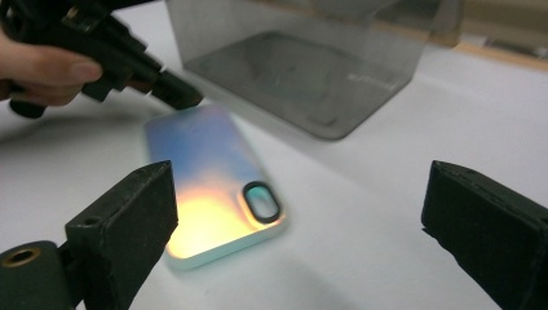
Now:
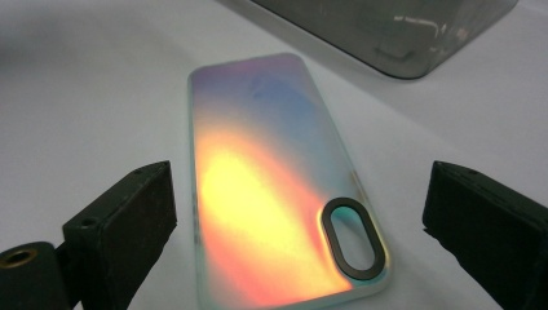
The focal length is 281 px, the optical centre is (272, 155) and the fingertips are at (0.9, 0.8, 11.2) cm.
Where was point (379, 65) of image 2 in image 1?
[311, 129]
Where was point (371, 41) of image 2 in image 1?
[305, 112]
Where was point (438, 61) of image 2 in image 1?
[356, 123]
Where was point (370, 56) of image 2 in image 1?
[305, 122]
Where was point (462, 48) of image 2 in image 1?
[373, 113]
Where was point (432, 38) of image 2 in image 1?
[350, 106]
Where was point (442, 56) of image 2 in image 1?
[358, 119]
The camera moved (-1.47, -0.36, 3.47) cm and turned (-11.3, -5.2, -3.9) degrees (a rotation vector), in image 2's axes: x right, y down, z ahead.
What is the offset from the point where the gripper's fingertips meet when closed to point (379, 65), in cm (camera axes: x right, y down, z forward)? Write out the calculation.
Match in image 1: (311, 129)
Lens distortion: small
With the camera's turn undone = (311, 129) rotated by (11.3, 5.2, 3.9) degrees = (343, 74)
Shift in x = 343 − 379 = -36 px
Pixels from centre = 343 − 272 = 71 px
Depth = (focal length × move right − pixels from centre × move ahead) / shift = (281 × (-1.47) − 71 × 3.47) / (-36) = (-413.07 − 246.37) / (-36) = -659.44 / (-36) = 18.3 cm
Right of the camera = (x − centre x) × depth / focal length = (379 − 272) × 18.3 / 281 = 7.0 cm
Down from the camera = (y − centre y) × depth / focal length = (65 − 155) × 18.3 / 281 = -5.9 cm
Offset = (right, down, depth) − fingertips = (7.0, -5.9, 18.3) − (0.9, 0.8, 11.2) = (6.1, -6.7, 7.1) cm
Between the fingers? no
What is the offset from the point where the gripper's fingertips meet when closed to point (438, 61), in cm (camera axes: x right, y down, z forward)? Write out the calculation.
Match in image 1: (356, 123)
Lens distortion: small
With the camera's turn undone = (356, 123) rotated by (11.3, 5.2, 3.9) degrees = (393, 70)
Shift in x = 393 − 438 = -45 px
Pixels from centre = 393 − 272 = 121 px
Depth = (focal length × move right − pixels from centre × move ahead) / shift = (281 × (-1.47) − 121 × 3.47) / (-45) = (-413.07 − 419.87) / (-45) = -832.94 / (-45) = 18.5 cm
Right of the camera = (x − centre x) × depth / focal length = (438 − 272) × 18.5 / 281 = 10.9 cm
Down from the camera = (y − centre y) × depth / focal length = (61 − 155) × 18.5 / 281 = -6.2 cm
Offset = (right, down, depth) − fingertips = (10.9, -6.2, 18.5) − (0.9, 0.8, 11.2) = (10.0, -7.0, 7.3) cm
Between the fingers? no
